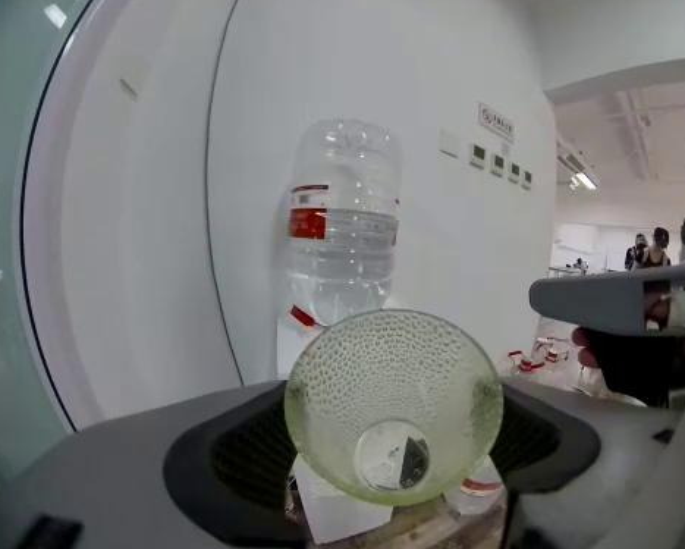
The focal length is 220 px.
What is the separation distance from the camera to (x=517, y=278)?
0.96 m

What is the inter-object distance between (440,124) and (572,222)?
7190 mm

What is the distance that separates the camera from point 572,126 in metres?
2.19

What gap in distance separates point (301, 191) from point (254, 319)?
39.1 cm

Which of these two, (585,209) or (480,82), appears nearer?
(480,82)

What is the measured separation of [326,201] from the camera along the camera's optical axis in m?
0.41

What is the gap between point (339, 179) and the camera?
406 mm

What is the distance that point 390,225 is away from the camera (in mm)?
451

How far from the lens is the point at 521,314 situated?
1.02 m

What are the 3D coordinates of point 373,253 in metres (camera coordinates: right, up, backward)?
(0.061, 0.043, -0.442)

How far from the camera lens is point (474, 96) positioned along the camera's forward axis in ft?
2.27

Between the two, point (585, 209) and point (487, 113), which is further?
point (585, 209)

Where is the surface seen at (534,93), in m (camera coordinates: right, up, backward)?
(1.116, 1.144, -0.785)

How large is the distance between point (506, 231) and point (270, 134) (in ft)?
3.51

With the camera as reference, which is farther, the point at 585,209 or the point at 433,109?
the point at 585,209

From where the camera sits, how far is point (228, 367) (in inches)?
24.80

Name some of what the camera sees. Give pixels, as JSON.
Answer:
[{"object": "clear bottle", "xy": [342, 226]}]

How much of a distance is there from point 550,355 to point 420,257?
44.27 inches
